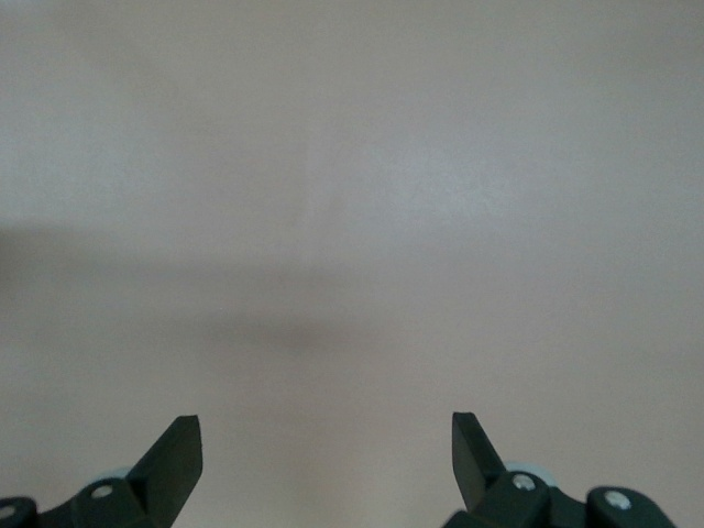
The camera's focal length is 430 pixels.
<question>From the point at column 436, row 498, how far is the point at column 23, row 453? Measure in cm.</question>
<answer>I get 65.7 centimetres.</answer>
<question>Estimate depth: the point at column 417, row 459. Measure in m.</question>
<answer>Approximately 0.647 metres.</answer>
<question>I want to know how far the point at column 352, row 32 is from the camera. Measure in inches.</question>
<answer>It's about 22.7 inches away.</answer>
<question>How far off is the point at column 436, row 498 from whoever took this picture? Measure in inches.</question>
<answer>The depth is 25.7 inches.</answer>
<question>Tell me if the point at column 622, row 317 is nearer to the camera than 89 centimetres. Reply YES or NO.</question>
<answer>YES</answer>
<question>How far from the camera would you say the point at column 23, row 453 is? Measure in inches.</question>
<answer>Estimated at 26.5 inches.</answer>
